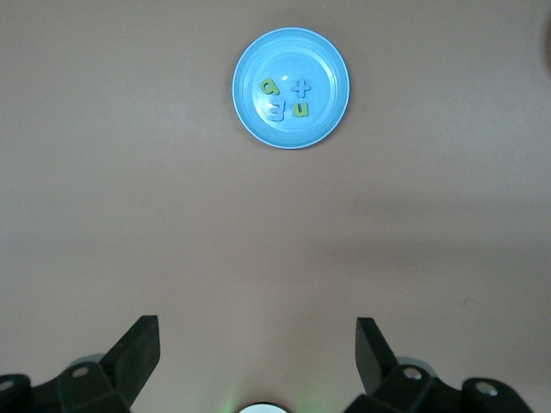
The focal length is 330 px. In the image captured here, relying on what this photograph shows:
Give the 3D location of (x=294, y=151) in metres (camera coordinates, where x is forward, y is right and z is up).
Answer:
(0.605, 0.030, 0.107)

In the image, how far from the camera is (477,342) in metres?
0.651

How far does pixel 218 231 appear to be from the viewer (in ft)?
2.084

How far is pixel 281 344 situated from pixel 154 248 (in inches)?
12.46

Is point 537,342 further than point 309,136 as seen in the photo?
Yes

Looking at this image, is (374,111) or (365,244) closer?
(374,111)

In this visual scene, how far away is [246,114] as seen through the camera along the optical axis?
0.582 metres

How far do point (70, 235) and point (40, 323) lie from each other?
8.05 inches

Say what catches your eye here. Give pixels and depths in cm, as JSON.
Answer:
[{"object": "blue plate", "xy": [323, 60], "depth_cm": 56.8}]

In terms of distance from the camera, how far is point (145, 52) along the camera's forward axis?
58.7cm

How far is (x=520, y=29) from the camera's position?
0.558 metres

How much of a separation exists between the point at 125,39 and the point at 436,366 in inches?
33.69

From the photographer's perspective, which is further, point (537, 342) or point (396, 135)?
point (537, 342)

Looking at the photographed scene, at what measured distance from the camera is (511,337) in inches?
25.47

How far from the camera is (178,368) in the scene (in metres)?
0.687

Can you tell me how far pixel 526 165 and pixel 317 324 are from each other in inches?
19.06

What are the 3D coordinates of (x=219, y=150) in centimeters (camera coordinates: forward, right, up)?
(61.0, -10.6, 11.0)

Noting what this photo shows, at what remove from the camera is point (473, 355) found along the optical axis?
65.5 centimetres
